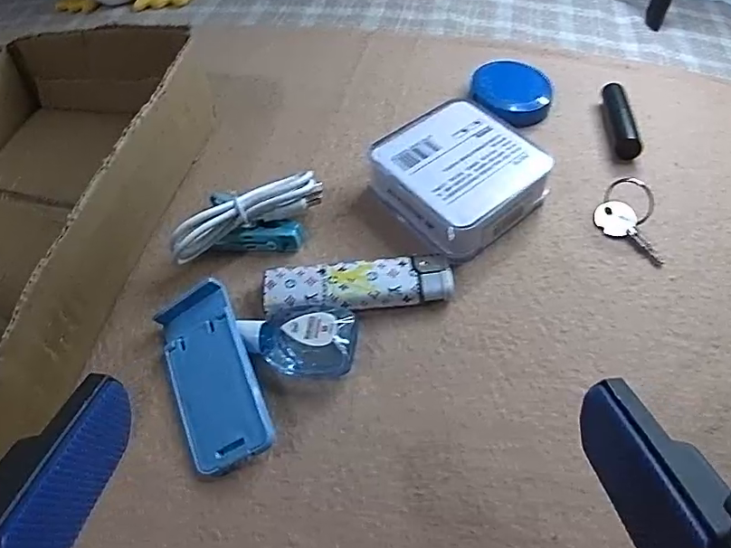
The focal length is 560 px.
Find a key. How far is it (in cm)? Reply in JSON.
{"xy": [621, 219], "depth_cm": 25.8}
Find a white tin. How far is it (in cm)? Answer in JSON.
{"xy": [460, 168], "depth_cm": 25.7}
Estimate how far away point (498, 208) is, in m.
0.24
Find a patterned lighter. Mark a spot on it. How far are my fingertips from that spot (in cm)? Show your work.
Where the fingertips would meet: pixel (357, 374), depth ~ 12.9 cm
Patterned lighter: pixel (359, 283), depth ~ 23.8 cm
Forward = object depth - fingertip depth = 23.8 - 12.9 = 10.9 cm
Right of the fingertips ~ 0.2 cm
Down from the fingertips ~ -1.0 cm
Distance = sqrt(forward**2 + right**2 + down**2) = sqrt(10.9**2 + 0.2**2 + (-1.0)**2) = 10.9 cm
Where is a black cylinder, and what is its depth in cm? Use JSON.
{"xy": [621, 121], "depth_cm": 28.4}
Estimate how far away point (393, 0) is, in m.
0.42
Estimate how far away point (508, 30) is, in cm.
37.8
